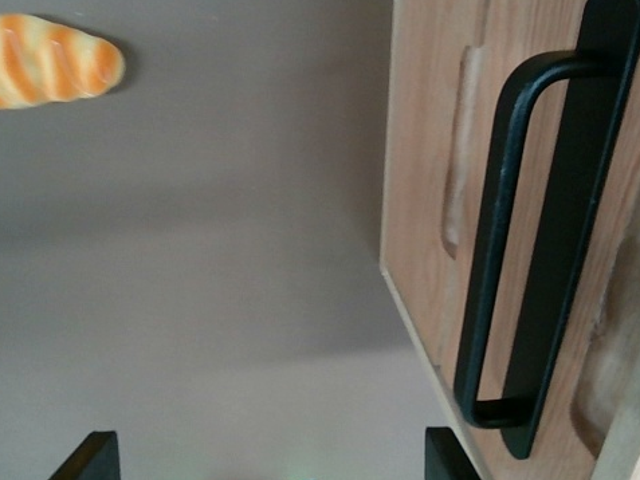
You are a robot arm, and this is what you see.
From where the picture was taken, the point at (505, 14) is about 240 millimeters away.
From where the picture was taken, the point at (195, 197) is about 456 millimeters away.
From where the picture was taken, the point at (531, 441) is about 242 millimeters away.
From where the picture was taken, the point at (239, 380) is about 561 millimeters away.
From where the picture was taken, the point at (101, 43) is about 371 millimeters away.
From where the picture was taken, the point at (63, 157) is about 425 millimeters away.
